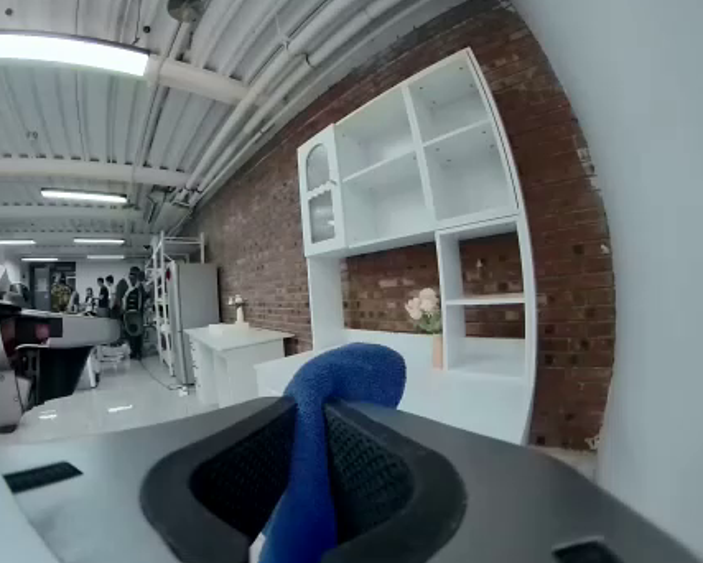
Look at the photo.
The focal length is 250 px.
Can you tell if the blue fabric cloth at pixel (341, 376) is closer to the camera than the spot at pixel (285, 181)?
yes
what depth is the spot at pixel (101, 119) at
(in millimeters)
around 1452 mm
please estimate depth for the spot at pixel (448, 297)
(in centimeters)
around 88.4 cm
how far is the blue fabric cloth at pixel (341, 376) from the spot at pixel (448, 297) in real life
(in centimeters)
around 85.2 cm
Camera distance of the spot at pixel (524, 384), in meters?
around 0.679 m
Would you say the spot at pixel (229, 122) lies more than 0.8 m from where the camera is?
yes
